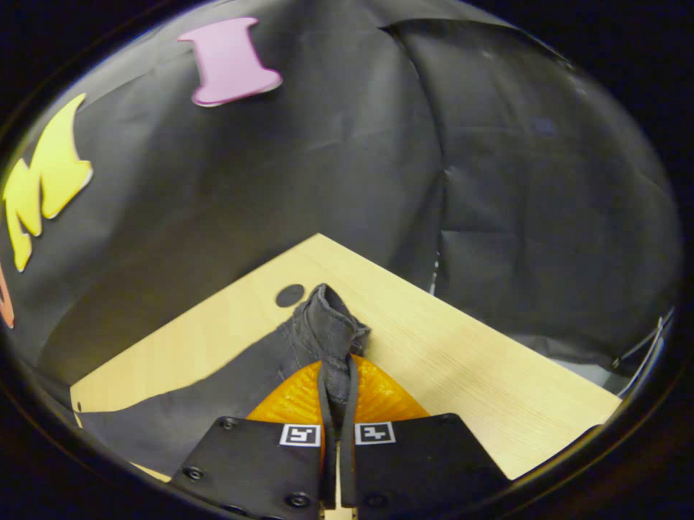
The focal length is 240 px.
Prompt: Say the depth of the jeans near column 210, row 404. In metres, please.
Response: 0.178 metres

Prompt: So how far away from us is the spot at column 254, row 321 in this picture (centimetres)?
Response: 30.4 centimetres

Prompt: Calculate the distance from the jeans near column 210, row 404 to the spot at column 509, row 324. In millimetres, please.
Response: 959 millimetres

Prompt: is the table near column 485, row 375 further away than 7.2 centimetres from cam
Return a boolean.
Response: True

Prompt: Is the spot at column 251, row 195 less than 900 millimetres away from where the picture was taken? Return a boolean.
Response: True

